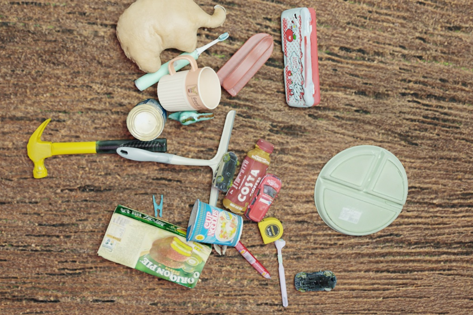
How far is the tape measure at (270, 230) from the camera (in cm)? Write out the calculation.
Edges: (266, 217), (274, 241)
Real size across the view: about 6.0 cm
Size in pixels = sqrt((274 - 266)^2 + (241 - 217)^2) = 25 px
Focal length: about 430 px
Distance from the camera = focal length * real size / size in pixels = 430 * 6.0 / 25 = 103.2 cm
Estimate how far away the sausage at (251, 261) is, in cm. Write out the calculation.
Edges: (237, 243), (269, 278)
Real size across the view: about 11.8 cm
Size in pixels = sqrt((269 - 237)^2 + (278 - 243)^2) = 47 px
Distance from the camera = focal length * real size / size in pixels = 430 * 11.8 / 47 = 108.0 cm
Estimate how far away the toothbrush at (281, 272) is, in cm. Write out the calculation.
Edges: (279, 239), (287, 304)
Real size across the view: about 16.5 cm
Size in pixels = sqrt((287 - 279)^2 + (304 - 239)^2) = 65 px
Distance from the camera = focal length * real size / size in pixels = 430 * 16.5 / 65 = 109.2 cm
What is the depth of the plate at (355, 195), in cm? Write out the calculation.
Edges: (314, 190), (407, 190)
Real size across the view: about 22.3 cm
Size in pixels = 407 - 314 = 93 px
Distance from the camera = focal length * real size / size in pixels = 430 * 22.3 / 93 = 103.1 cm
